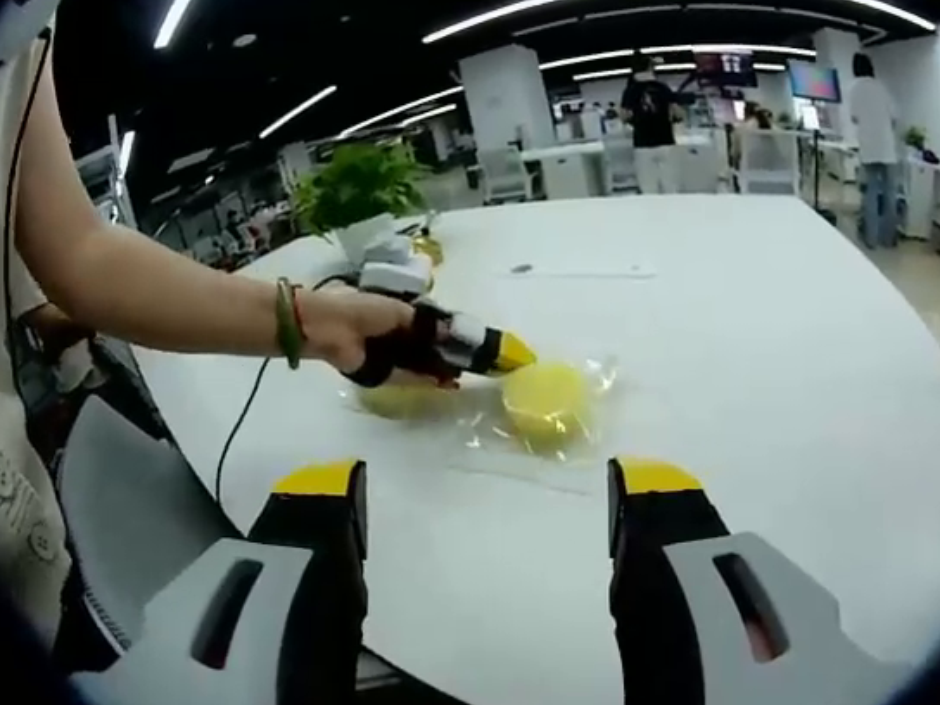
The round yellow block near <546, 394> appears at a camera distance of 30.3 centimetres.
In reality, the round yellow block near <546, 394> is 7.3 centimetres wide.
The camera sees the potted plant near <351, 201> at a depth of 82.0 centimetres.
